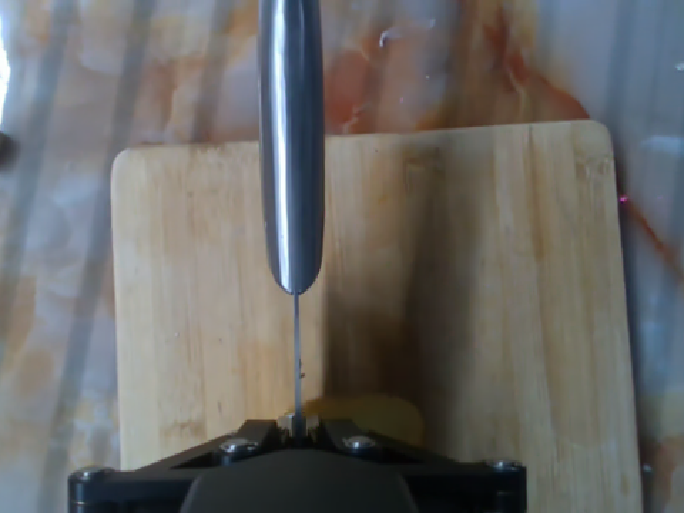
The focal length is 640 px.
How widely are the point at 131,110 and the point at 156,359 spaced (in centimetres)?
12.2

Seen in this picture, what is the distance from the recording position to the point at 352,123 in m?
0.32

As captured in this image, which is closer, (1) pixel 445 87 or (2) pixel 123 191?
(2) pixel 123 191

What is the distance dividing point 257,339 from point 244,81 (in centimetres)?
12.7

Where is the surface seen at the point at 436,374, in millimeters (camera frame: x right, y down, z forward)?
(43, 54, 296)

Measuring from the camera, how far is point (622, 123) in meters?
0.32

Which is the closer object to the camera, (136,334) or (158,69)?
(136,334)

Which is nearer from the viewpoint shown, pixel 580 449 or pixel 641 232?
pixel 580 449

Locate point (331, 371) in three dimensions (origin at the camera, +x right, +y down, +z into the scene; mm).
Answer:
(-5, 52, 293)

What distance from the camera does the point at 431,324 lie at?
297 mm

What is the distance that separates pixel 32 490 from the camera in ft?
0.98

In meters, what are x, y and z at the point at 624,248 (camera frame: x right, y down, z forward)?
(0.137, -0.004, 0.321)

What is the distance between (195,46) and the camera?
31.5 centimetres

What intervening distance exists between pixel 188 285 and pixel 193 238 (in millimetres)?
22

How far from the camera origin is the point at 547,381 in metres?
0.30

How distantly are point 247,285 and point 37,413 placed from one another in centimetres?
11.9

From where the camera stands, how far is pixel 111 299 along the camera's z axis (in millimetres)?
306

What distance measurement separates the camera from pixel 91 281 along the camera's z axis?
12.05 inches

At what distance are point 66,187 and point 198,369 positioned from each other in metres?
0.11

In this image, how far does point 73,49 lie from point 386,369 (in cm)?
21.7

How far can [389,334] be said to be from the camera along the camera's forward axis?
29.6 cm
